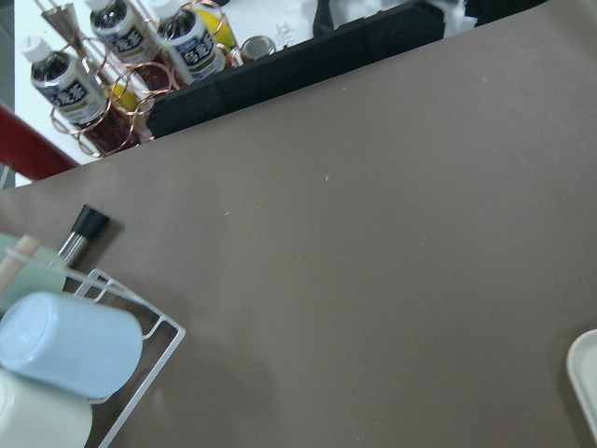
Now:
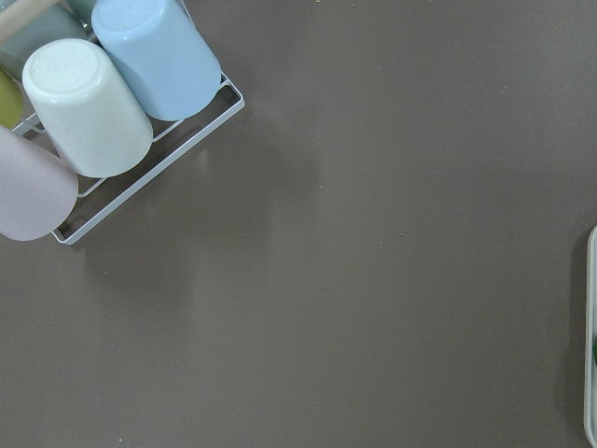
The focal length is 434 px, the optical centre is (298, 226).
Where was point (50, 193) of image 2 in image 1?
out of view
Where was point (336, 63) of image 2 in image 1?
[260, 262]
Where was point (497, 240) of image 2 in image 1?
[473, 398]
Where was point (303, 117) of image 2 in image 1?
[243, 326]
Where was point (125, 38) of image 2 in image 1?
[29, 359]
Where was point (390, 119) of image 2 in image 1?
[326, 301]
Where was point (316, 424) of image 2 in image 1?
out of view
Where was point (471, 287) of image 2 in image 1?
out of view
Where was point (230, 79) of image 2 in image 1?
[166, 314]
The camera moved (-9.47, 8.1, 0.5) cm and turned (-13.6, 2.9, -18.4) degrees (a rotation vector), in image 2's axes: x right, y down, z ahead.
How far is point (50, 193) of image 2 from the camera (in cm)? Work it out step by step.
Same point in image 1: out of view, so can't triangulate
Depth ~ 32.8 cm
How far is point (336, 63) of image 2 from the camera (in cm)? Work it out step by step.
Same point in image 1: (260, 262)
Lens distortion: small
Corrected for the turn = (260, 262) rotated by (13.6, -2.9, 18.4) degrees = (244, 142)
Parallax in x = 244 - 336 = -92 px
Pixels from centre = 244 - 298 = -54 px
Depth = (focal length * move right - pixels from centre * move ahead) / parallax = (434 * (-9.47) - (-54) * 0.5) / (-92) = (-4109.98 - (-27)) / (-92) = -4082.98 / (-92) = 44.4 cm
